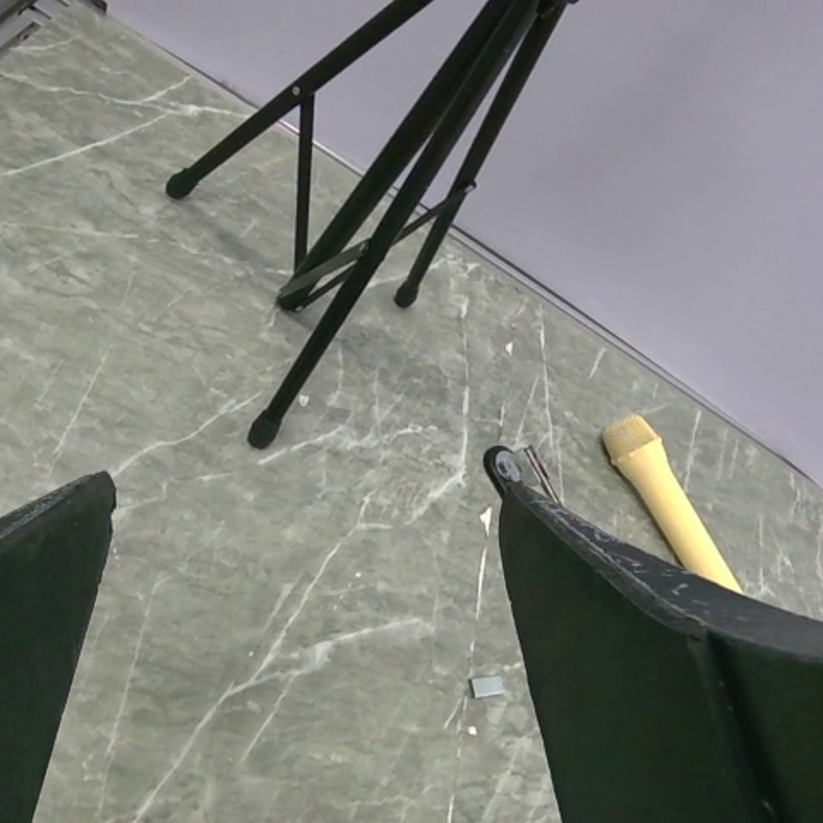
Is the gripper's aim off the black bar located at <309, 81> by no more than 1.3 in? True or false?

false

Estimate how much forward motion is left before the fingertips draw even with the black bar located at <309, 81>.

Around 340 mm to go.

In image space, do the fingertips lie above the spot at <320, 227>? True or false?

False.

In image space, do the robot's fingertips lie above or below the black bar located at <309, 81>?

The robot's fingertips appear below the black bar located at <309, 81> in the picture.

